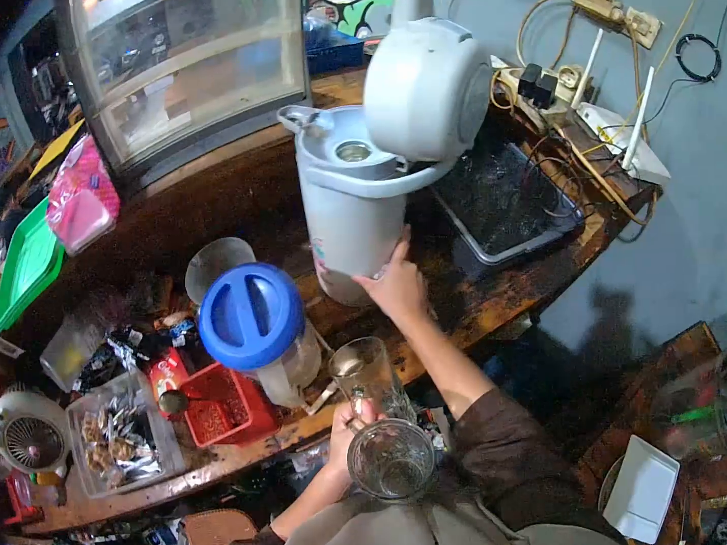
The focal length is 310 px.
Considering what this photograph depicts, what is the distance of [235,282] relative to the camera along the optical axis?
355mm

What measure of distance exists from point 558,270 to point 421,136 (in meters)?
0.615

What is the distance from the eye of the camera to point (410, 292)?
44.9 centimetres

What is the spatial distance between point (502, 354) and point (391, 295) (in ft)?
3.201

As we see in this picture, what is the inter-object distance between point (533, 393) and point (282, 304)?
1.207m

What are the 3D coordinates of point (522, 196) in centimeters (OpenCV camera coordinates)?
(34.0, -17.2, 60.6)

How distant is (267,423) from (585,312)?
3.096 ft

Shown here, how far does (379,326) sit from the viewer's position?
21.86 inches

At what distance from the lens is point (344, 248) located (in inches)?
17.86

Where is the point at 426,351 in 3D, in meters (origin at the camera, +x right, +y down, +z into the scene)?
(0.081, 0.104, 0.396)

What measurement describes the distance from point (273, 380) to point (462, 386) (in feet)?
0.729

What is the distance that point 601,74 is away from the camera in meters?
0.428

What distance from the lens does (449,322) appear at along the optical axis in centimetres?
58.9

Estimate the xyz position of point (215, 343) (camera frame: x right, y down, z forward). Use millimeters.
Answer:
(-172, 78, 324)

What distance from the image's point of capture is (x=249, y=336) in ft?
1.064

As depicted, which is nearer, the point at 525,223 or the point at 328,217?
the point at 328,217

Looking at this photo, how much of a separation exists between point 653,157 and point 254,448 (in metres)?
0.921

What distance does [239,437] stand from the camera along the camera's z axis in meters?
0.452

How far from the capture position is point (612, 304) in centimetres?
71.5
